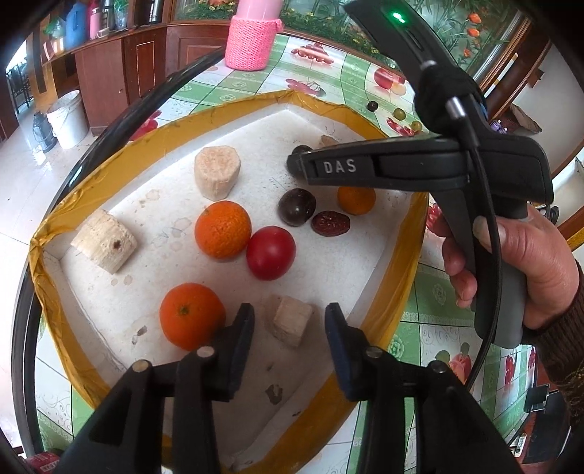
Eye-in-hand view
Compare the depth of point (327, 148) and point (423, 112); which is closer to the camera? Point (423, 112), it seems.
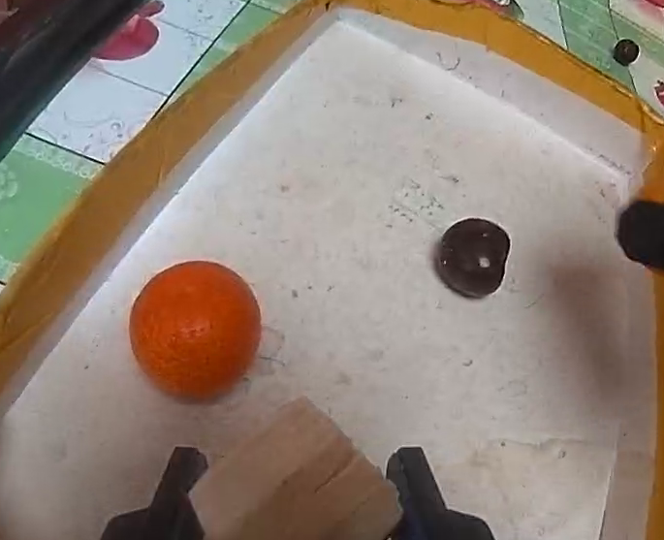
Compare the depth of point (377, 253) and point (656, 57); which is closer to the camera? Point (377, 253), it seems.
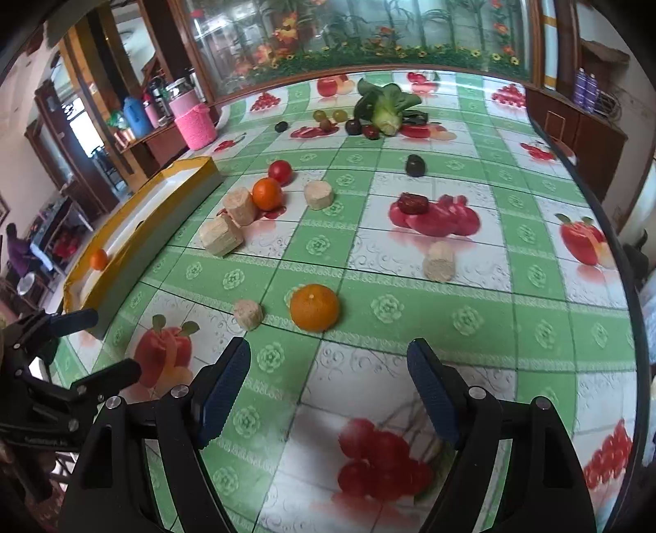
Compare the depth of point (423, 175) and point (495, 363); which is closer to the camera? Point (495, 363), it seems.
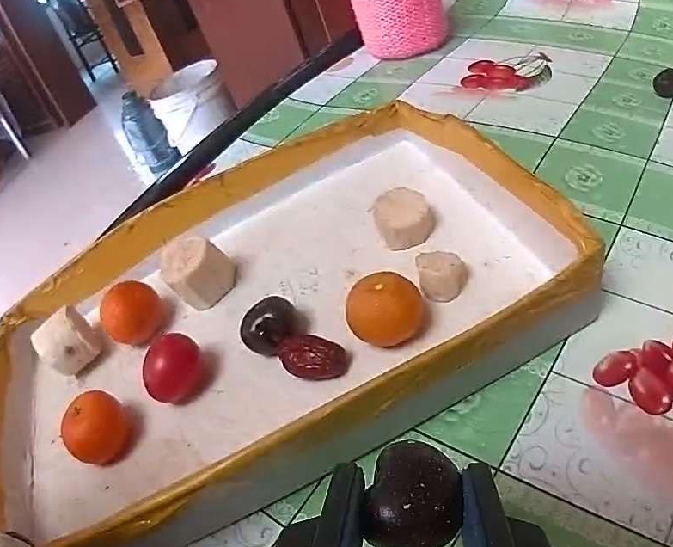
Compare the depth of point (81, 451) and point (431, 169); which is closer to the camera? Point (81, 451), it seems.
